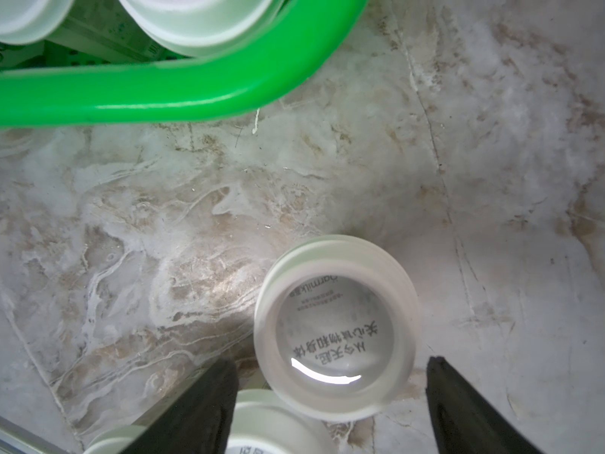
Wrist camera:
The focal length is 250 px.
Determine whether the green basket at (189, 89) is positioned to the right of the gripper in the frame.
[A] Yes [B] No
B
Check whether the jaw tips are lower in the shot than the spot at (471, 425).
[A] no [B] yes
A
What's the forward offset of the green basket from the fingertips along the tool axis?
2.1 cm.
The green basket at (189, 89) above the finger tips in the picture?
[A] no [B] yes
B
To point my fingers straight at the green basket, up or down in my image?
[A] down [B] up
B
